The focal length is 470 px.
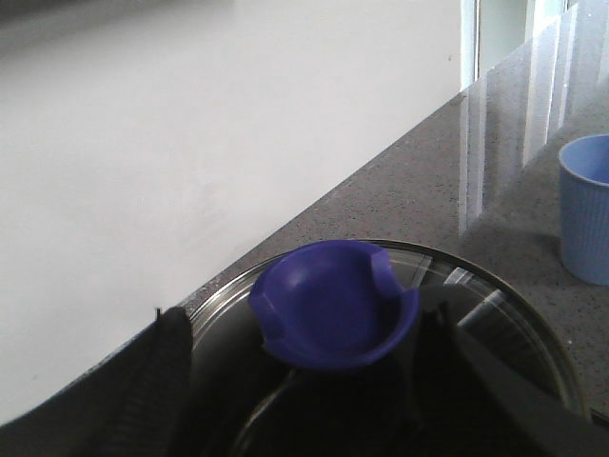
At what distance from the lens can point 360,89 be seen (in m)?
0.568

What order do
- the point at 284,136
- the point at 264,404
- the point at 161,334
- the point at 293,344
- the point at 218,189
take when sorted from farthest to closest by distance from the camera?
1. the point at 284,136
2. the point at 218,189
3. the point at 264,404
4. the point at 293,344
5. the point at 161,334

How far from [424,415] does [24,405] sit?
15.20 inches

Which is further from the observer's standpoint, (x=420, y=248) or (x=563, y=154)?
(x=563, y=154)

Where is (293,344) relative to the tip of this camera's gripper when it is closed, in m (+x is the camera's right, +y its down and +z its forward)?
(-0.003, 0.011, 0.038)

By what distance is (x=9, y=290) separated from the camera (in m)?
0.344

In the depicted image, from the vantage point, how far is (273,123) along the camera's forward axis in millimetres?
483

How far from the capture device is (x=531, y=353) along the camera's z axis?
0.185m

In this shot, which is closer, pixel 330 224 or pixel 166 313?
pixel 166 313

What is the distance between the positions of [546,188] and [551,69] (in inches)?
13.77

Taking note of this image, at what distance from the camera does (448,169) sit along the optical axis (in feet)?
1.894

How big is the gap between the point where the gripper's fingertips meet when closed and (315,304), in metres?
0.053

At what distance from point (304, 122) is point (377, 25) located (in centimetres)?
15.5

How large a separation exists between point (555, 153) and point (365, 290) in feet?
1.630

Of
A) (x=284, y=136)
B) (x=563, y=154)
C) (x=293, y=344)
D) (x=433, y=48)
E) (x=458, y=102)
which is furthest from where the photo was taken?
(x=458, y=102)

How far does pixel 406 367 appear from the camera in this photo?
192 mm

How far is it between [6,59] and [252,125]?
0.701 ft

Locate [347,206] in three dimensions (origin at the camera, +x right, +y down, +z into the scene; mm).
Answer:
(50, -4, 550)

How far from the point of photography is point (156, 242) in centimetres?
42.4

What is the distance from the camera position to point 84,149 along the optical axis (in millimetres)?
352

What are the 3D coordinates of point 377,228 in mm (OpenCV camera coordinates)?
(78, 20, 508)

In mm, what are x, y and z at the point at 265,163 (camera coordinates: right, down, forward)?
(-42, -48, 491)

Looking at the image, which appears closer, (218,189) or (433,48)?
(218,189)

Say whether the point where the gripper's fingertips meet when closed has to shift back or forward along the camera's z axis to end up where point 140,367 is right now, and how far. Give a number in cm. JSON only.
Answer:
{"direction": "back", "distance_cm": 3.4}

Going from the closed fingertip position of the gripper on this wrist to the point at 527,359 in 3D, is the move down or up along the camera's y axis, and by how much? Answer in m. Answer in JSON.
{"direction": "down", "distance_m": 0.025}

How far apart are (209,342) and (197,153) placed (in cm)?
23.7

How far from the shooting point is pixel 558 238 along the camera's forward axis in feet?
1.473
